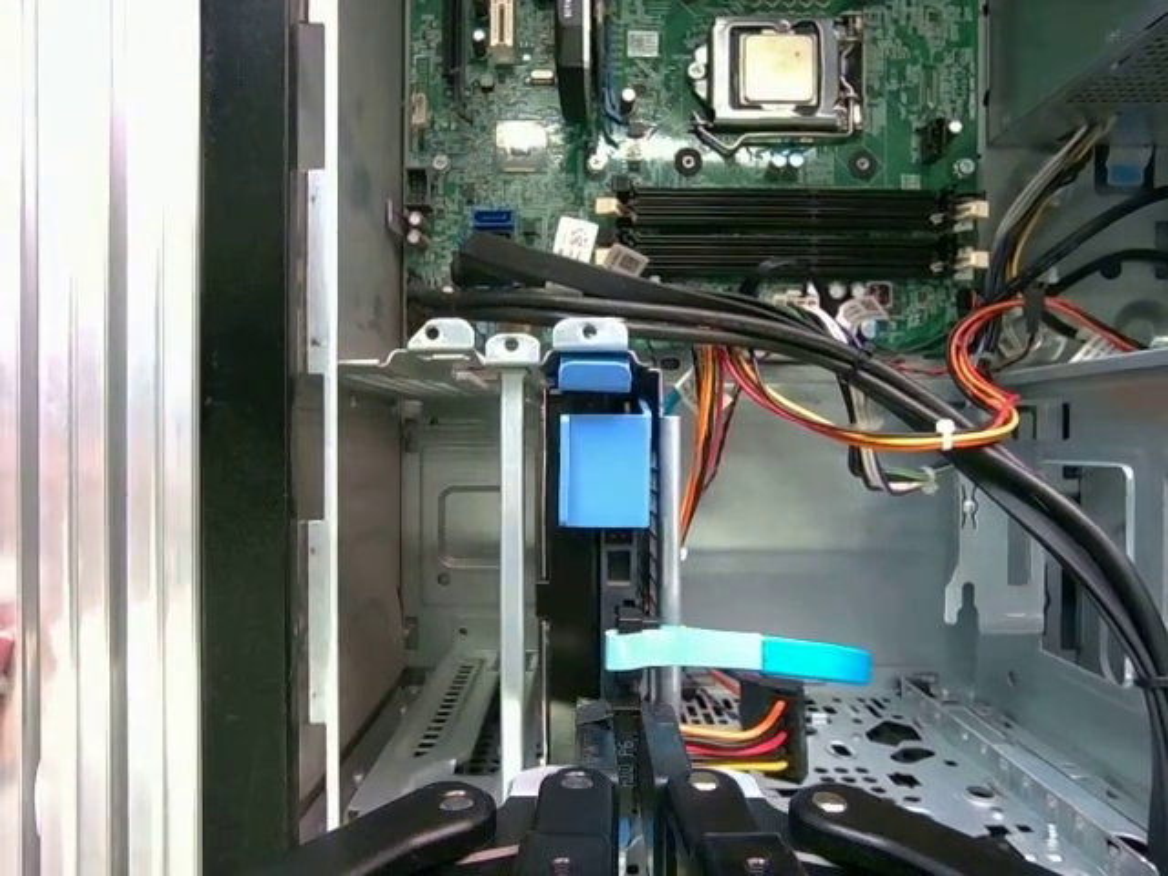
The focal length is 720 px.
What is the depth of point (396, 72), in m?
0.303
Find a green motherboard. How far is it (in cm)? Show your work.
Pixel: (493, 145)
Edges: (409, 143), (977, 143)
Span in the image = 977 − 409 = 568 px
Physical span ≈ 24.5 cm
Depth = focal length × physical span / span in the image = 720 × 24.5 / 568 = 31.1 cm
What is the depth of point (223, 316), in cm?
14.9
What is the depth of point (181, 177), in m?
0.325
